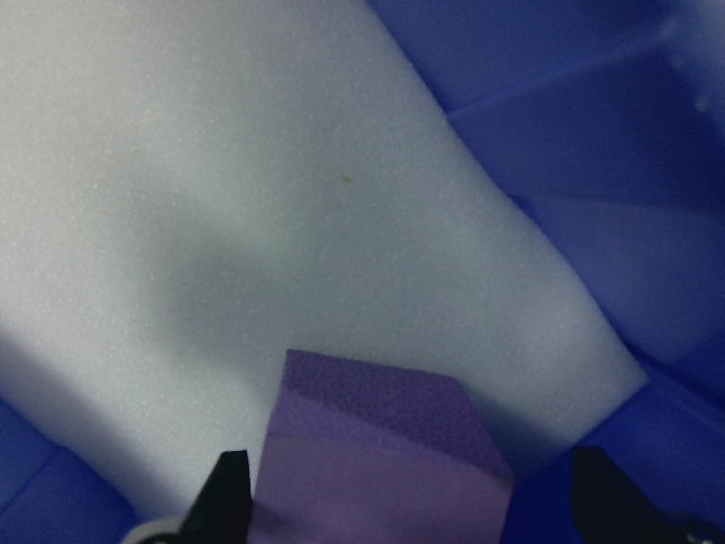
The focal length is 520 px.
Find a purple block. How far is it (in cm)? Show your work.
Position in the image: (378, 465)
Edges: (264, 445), (512, 481)
Size in the image = sqrt((512 - 264)**2 + (481 - 445)**2) = 251 px
True size ~ 5.9 cm
Distance from the camera = focal length * true size / size in the image = 520 * 5.9 / 251 = 12.2 cm
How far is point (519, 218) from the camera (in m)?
0.174
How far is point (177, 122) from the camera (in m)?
0.162
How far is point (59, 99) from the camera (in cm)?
15.9
